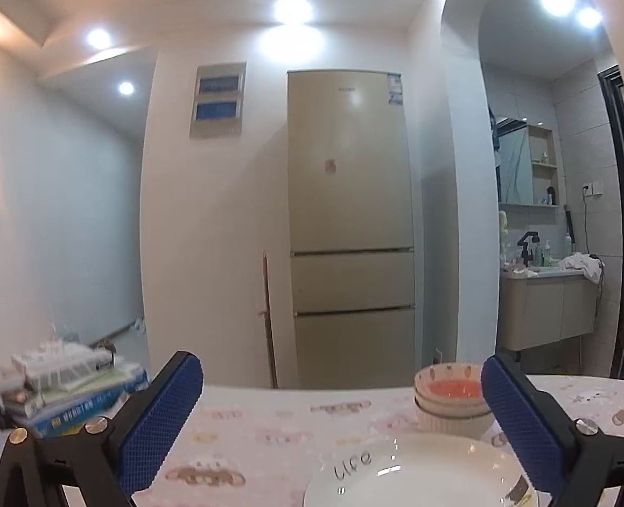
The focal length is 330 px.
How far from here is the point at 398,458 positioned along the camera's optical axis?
301mm

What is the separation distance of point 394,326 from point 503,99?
1817 millimetres

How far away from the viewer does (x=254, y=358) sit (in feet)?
5.910

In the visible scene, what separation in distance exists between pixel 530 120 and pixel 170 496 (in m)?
2.683

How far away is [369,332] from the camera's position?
1.342 meters

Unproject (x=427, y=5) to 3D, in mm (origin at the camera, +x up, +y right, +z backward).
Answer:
(1452, 635, -1441)

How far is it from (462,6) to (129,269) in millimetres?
4045

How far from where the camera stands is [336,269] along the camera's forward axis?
1.337 meters

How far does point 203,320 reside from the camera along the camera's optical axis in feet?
5.904

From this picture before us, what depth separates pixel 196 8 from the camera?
155.7 centimetres

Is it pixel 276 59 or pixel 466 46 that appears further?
pixel 276 59

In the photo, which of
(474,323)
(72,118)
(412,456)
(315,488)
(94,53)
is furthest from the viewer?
(72,118)

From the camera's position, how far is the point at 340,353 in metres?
1.340

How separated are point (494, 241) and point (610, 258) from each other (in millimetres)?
1031

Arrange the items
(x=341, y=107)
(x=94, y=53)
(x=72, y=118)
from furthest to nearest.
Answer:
(x=72, y=118), (x=94, y=53), (x=341, y=107)

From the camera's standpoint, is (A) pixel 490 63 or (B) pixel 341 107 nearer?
(B) pixel 341 107

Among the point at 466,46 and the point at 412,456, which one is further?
the point at 466,46

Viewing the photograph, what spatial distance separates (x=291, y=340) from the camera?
5.378 feet

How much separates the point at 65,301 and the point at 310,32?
2929 mm

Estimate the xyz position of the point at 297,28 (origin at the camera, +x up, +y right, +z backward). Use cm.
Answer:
(146.5, -12.5, -180.6)

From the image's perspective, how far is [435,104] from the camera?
5.138 feet

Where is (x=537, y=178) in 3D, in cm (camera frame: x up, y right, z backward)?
(53.6, 156.5, -188.4)

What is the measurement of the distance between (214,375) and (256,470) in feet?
5.322
